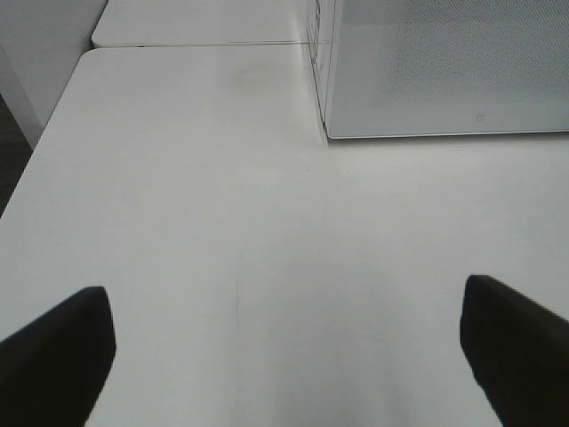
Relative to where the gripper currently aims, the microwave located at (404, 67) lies 13 cm to the right and 3 cm up.
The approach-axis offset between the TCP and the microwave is 38 cm.
